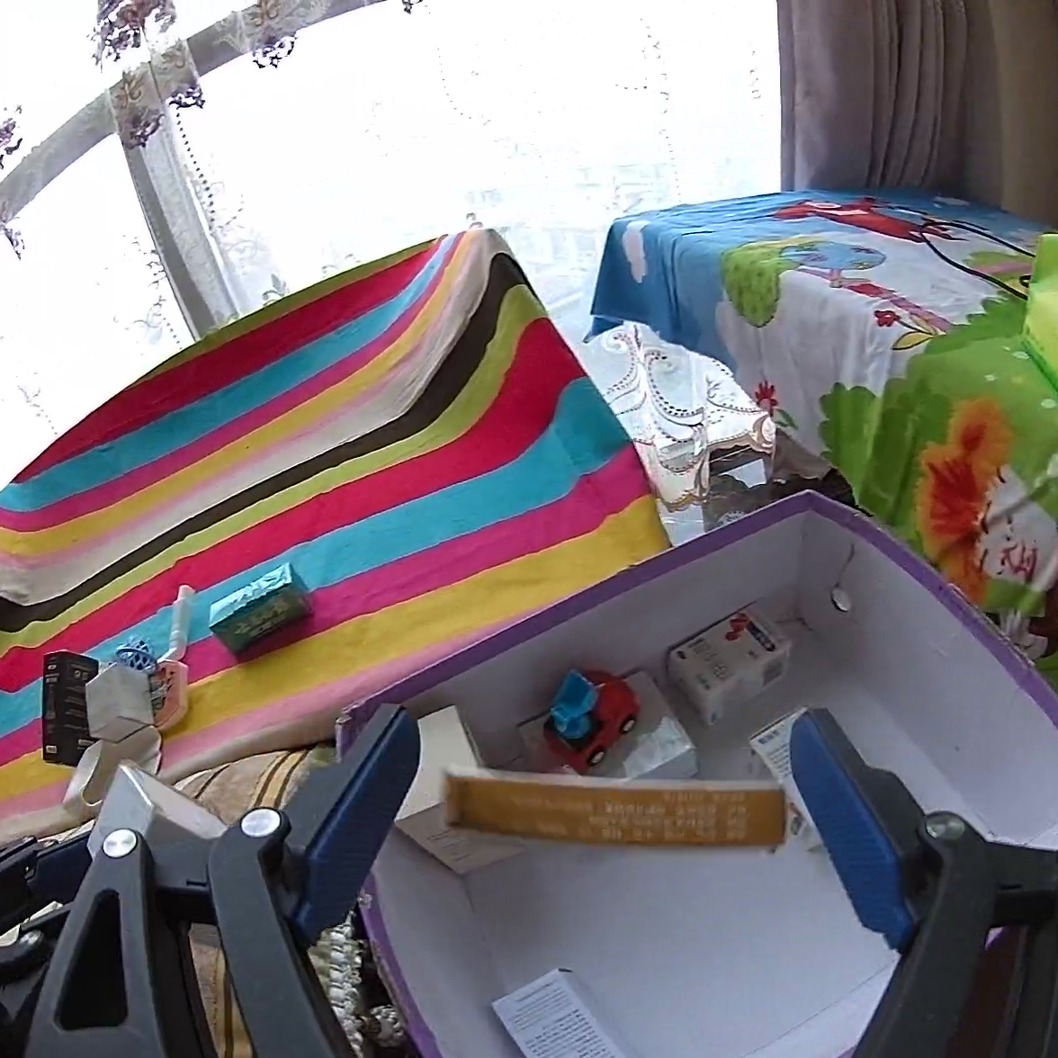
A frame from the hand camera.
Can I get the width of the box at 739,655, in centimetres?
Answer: approx. 7.2 centimetres
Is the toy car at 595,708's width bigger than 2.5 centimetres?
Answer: yes
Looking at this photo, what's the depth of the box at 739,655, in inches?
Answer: approx. 12.9 inches
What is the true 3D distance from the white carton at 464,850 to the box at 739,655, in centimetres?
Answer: approx. 19.8 centimetres
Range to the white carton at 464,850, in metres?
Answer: approx. 0.268 metres
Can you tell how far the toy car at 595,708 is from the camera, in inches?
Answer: approx. 11.5 inches
